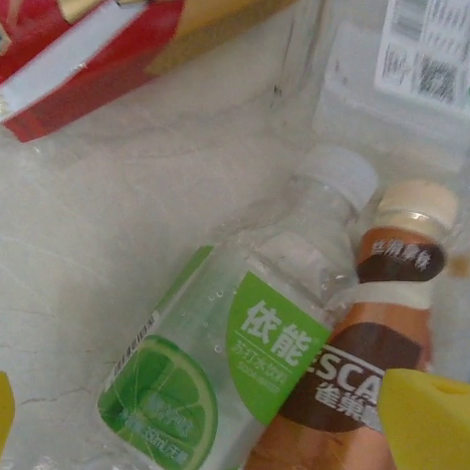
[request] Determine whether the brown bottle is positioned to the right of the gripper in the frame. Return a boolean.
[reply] True
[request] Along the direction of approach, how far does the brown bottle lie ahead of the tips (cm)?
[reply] 2.8
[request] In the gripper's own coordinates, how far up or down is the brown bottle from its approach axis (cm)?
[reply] 5.2 down
